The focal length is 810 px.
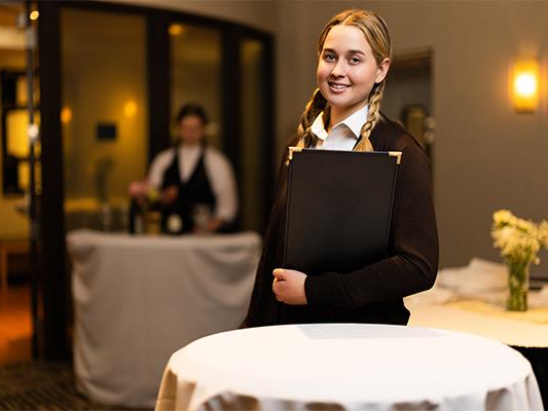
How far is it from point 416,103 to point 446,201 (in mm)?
793

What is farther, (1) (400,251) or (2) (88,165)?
(2) (88,165)

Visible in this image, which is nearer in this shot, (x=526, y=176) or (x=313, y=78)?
(x=526, y=176)

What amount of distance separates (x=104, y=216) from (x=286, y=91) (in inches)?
76.6

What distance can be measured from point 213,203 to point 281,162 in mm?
3138

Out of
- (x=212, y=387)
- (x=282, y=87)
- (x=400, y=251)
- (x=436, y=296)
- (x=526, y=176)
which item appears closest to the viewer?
(x=212, y=387)

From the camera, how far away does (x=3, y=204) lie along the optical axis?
6.50 meters

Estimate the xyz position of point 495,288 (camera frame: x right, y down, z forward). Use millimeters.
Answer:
(908, 340, 3337)

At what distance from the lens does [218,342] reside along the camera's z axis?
5.48ft

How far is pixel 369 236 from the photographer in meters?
1.77

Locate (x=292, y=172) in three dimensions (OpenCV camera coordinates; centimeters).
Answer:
(4, -7, 175)

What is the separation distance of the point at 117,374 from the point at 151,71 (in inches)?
93.8

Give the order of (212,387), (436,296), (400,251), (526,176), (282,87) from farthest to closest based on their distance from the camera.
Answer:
(282,87), (526,176), (436,296), (400,251), (212,387)

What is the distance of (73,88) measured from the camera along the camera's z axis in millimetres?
5417

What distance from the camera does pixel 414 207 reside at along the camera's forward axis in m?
1.75

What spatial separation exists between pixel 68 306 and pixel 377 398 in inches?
169

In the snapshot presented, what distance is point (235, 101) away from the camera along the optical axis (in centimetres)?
636

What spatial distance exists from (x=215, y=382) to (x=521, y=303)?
6.04 feet

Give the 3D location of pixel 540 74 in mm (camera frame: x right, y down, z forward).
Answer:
(1253, -617, 3825)

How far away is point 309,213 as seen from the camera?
1.77 meters

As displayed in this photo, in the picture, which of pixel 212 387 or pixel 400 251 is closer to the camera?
pixel 212 387

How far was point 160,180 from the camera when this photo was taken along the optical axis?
5.18m

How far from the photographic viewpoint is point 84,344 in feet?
14.6
